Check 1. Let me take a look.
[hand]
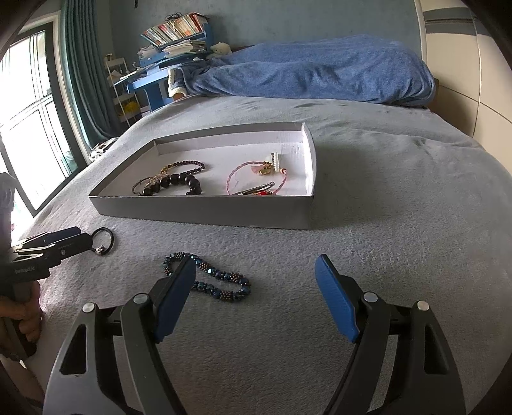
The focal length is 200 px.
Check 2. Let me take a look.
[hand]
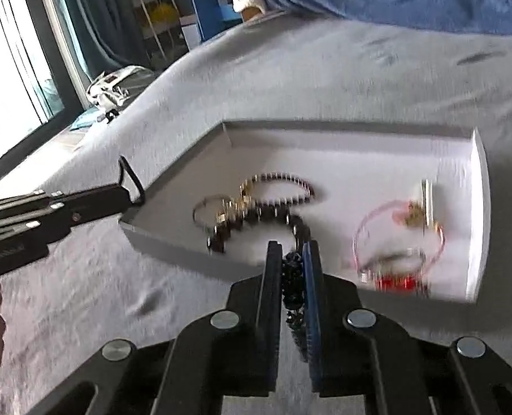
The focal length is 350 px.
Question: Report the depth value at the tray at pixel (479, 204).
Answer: The tray at pixel (479, 204) is at a depth of 217 millimetres.

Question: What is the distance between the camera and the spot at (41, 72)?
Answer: The spot at (41, 72) appears at a camera distance of 1748 millimetres.

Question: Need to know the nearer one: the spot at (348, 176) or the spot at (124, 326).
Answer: Between the spot at (348, 176) and the spot at (124, 326), the one that comes first in depth is the spot at (124, 326).

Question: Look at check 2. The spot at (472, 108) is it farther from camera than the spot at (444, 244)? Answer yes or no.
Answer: Yes.

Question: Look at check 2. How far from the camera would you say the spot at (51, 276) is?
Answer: The z-distance from the camera to the spot at (51, 276) is 322 millimetres.

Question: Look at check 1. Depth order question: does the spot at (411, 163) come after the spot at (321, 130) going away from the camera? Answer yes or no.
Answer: No.

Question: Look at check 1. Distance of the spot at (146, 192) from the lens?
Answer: The camera depth at the spot at (146, 192) is 235 millimetres.

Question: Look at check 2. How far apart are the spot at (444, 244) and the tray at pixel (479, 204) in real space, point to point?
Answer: The spot at (444, 244) and the tray at pixel (479, 204) are 41 millimetres apart.

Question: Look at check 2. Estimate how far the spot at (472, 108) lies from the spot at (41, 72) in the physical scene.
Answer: Going straight from the spot at (41, 72) to the spot at (472, 108) covers 2239 millimetres.

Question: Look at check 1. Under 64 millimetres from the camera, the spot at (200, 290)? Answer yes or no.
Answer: No.

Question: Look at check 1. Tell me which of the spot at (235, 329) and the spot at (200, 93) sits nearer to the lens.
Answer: Of the spot at (200, 93) and the spot at (235, 329), the one nearer the lens is the spot at (235, 329).

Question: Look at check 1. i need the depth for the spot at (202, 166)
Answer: The spot at (202, 166) has a depth from the camera of 276 millimetres.

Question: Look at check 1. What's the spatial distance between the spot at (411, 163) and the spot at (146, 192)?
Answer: The spot at (146, 192) lies at a distance from the spot at (411, 163) of about 393 millimetres.

